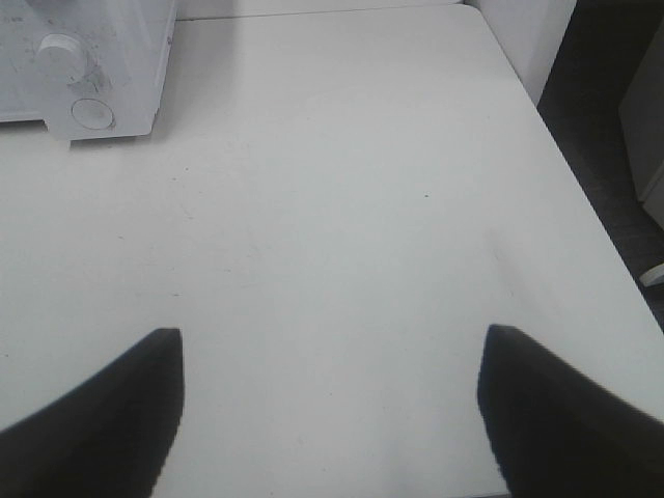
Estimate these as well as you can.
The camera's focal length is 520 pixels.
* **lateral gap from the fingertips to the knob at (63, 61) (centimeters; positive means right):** -21
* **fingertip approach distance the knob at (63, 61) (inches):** 13
